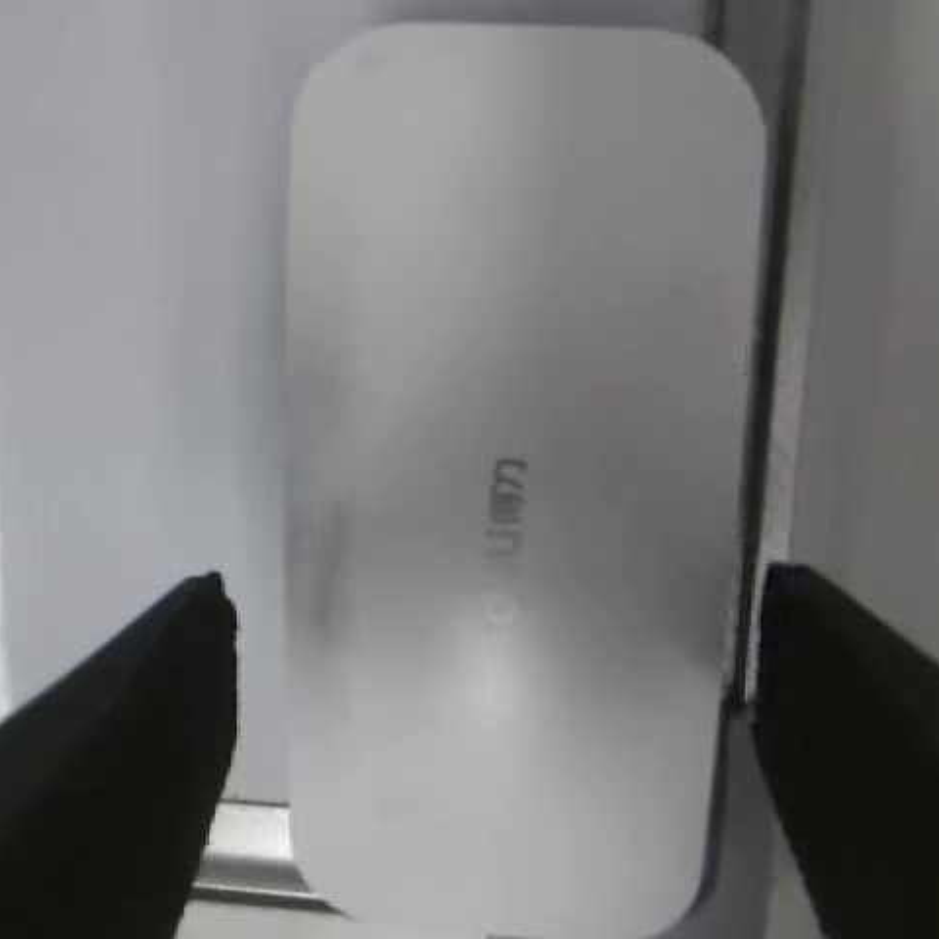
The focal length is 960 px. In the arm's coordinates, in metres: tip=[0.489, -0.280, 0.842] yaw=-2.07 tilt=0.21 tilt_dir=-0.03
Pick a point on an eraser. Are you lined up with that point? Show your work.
Eraser: pixel (529, 470)
Going straight down, the gripper lands at: (497, 605)
Offset right in the image ≈ 0.003 m
Offset up in the image ≈ 0.019 m
Image right, in the arm's axes = (cos(yaw), sin(yaw)) = (cos(-2.07), sin(-2.07)) = (-0.479, -0.878)
Image up, in the arm's axes = (-sin(yaw), cos(yaw)) = (0.878, -0.479)
Move = offset right × image right + offset up × image up = 0.003 × (-0.479, -0.878) + 0.019 × (0.878, -0.479) = (0.015, -0.012) m
New position = tip + move = (0.489, -0.280) + (0.015, -0.012) = (0.504, -0.292) m
Length of the move = √(0.015² + (-0.012)²) = 0.019 m
Lined up (within 0.02 m)? 0.019 < 0.02, so yes
